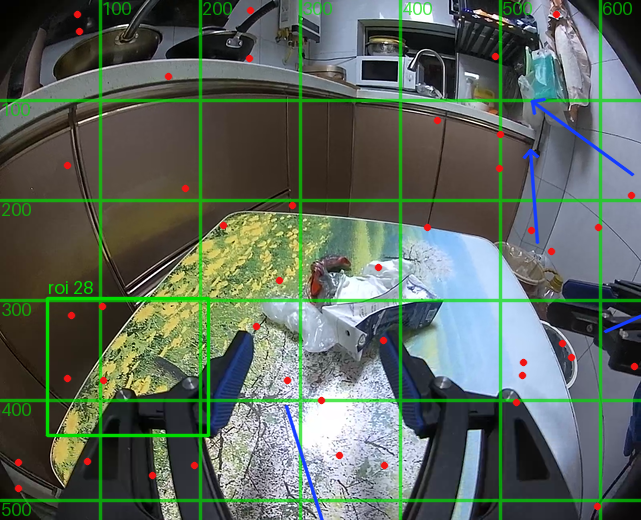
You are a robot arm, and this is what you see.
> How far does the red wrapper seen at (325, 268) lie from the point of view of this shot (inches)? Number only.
12.8
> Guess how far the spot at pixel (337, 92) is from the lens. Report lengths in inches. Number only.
32.3
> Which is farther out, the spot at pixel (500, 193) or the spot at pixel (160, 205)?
spot at pixel (500, 193)
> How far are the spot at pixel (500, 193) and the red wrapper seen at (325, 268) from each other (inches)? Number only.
44.2
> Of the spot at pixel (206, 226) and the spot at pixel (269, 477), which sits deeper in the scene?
spot at pixel (206, 226)
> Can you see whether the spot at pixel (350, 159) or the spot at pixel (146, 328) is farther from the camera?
spot at pixel (350, 159)
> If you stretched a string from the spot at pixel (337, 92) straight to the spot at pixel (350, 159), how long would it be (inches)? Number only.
16.0
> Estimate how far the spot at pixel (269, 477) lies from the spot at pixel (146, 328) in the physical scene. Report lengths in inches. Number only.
9.2
